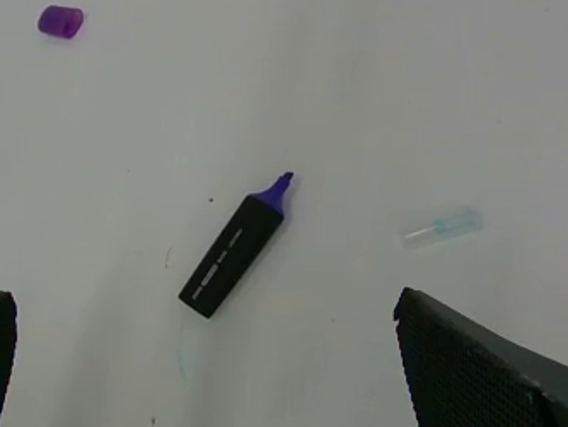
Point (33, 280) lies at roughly 0.424 m from the camera.
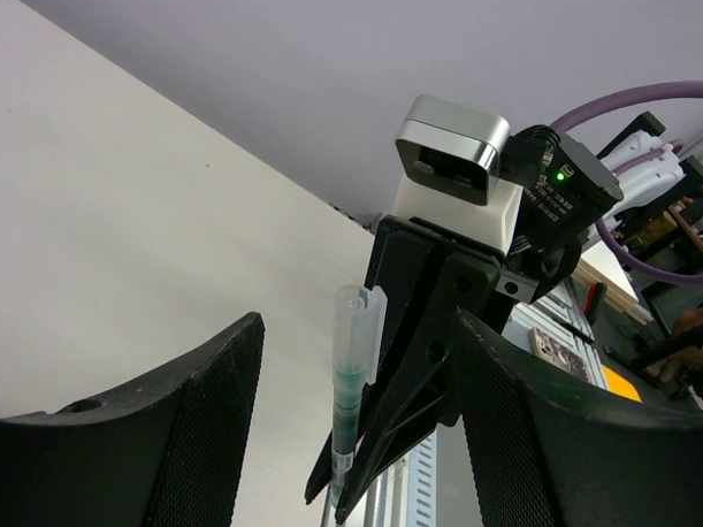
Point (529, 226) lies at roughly 0.256 m from the camera.
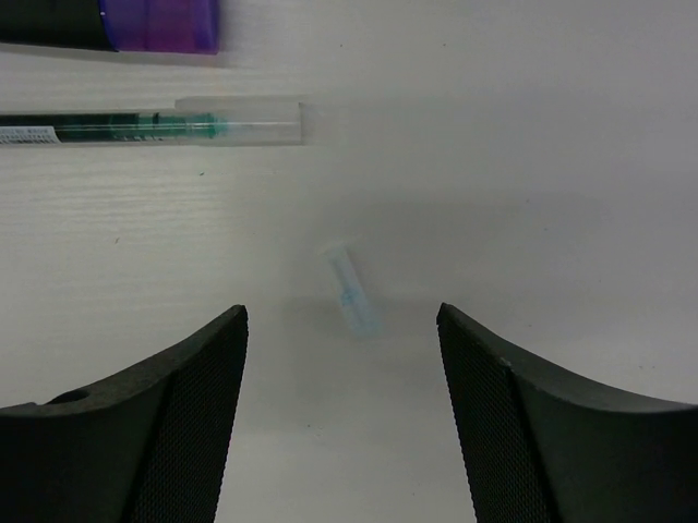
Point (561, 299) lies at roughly 0.197 m from the camera.
